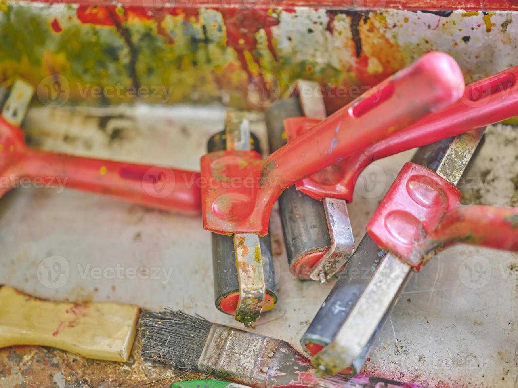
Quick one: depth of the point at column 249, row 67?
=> 44.5 cm
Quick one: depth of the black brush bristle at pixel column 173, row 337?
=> 38.2 cm
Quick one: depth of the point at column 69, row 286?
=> 41.4 cm
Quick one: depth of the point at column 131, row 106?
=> 47.6 cm
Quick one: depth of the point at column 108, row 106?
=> 47.7 cm
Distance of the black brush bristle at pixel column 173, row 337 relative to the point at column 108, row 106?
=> 17.1 cm
